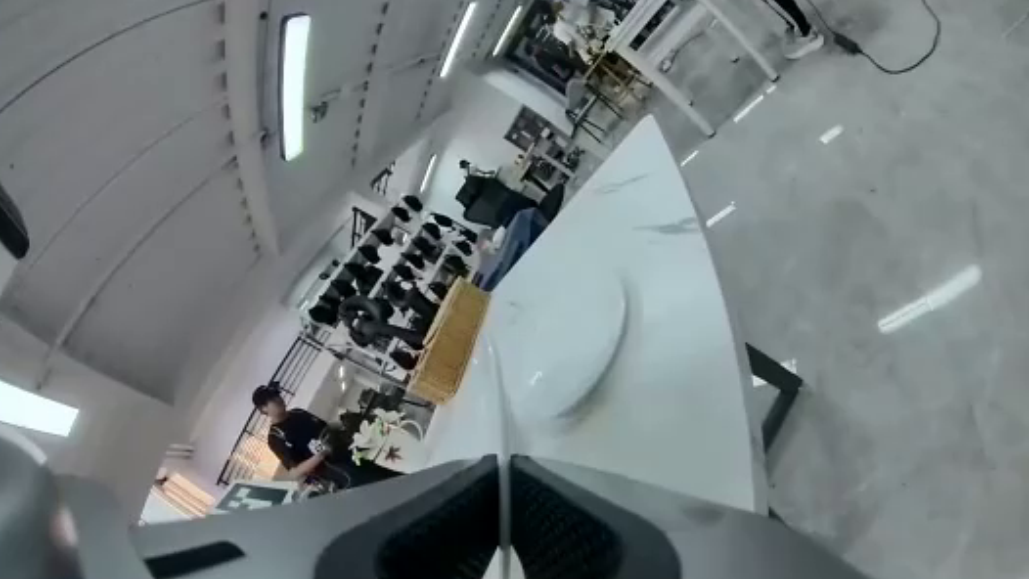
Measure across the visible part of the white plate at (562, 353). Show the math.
Real span ≈ 17.3 cm
Edges: (523, 419), (601, 273)
Apparent span = √((601 − 523)² + (419 − 273)²) = 166 px
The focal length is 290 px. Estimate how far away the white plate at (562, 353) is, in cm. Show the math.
Distance = focal length × real span ÷ apparent span = 290 × 17.3 ÷ 166 = 30.2 cm
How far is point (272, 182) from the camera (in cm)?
232.8
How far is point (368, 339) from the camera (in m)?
0.988
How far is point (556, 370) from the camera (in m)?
0.288
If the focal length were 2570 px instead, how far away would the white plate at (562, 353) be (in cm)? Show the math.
Distance = focal length × real span ÷ apparent span = 2570 × 17.3 ÷ 166 = 267.8 cm
